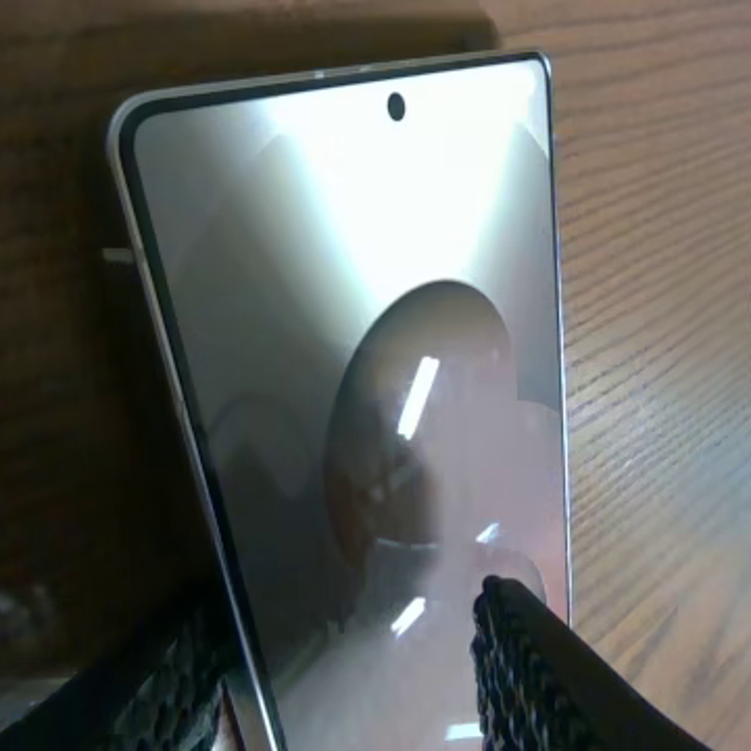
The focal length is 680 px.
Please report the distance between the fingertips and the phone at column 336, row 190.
Roughly 2.3 in
